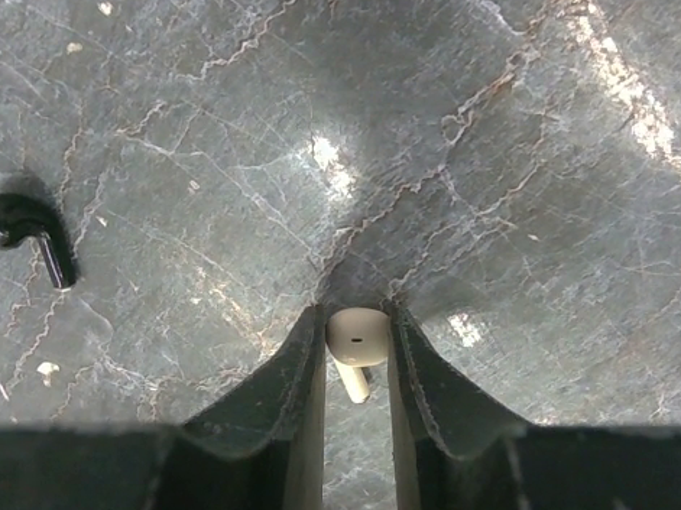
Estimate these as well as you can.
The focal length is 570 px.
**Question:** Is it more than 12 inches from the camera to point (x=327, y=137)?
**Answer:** No.

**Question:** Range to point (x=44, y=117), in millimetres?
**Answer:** About 145 millimetres.

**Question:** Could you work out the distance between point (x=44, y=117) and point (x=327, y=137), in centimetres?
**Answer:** About 7.3 centimetres.

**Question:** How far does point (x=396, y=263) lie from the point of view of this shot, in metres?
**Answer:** About 0.143 metres.

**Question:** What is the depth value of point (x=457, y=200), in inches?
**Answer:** About 5.2 inches.

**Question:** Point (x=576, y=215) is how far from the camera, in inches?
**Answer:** About 5.1 inches.

